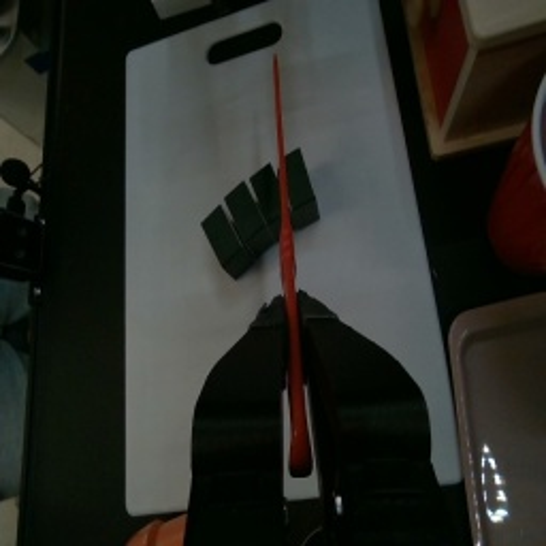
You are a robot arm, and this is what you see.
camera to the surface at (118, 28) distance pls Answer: 38.6 centimeters
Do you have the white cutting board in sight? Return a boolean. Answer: True
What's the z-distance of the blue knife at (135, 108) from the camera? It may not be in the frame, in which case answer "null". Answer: null
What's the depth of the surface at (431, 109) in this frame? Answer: 27.5 centimeters
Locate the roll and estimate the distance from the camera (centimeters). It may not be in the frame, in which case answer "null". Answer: null
